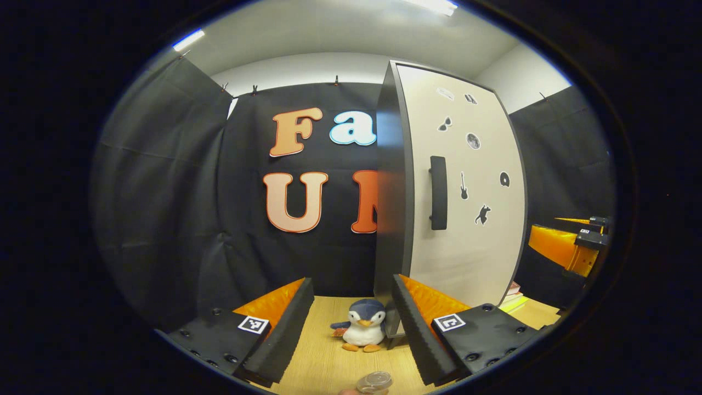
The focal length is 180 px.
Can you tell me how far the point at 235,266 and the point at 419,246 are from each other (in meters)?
0.887

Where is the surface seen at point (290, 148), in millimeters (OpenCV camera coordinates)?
(-295, -292, 803)

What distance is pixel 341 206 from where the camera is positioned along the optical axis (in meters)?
0.768

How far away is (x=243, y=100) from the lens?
83.4 centimetres

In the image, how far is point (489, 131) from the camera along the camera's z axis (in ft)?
1.019

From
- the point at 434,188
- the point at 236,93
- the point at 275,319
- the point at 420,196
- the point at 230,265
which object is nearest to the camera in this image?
the point at 275,319

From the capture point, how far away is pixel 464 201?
0.994 feet

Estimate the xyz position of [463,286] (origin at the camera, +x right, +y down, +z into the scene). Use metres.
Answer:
(0.265, 0.230, 0.299)

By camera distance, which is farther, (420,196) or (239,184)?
(239,184)

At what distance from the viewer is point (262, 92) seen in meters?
0.849

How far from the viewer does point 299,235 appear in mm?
764

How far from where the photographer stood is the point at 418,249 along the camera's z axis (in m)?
0.304

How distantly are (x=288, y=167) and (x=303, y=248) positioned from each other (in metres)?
0.443

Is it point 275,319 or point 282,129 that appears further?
point 282,129

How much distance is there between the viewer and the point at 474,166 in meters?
0.306

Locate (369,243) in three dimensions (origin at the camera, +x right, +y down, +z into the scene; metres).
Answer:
(0.087, 0.217, 0.750)

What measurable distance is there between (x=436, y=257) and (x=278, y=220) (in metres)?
0.688

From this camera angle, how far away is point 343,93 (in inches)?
33.49

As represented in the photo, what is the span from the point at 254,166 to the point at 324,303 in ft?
2.732

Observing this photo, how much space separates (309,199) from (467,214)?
635 millimetres

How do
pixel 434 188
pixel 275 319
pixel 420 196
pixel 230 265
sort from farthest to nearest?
pixel 230 265, pixel 420 196, pixel 434 188, pixel 275 319

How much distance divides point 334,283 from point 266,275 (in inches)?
14.25

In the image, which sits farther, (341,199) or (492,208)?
(341,199)
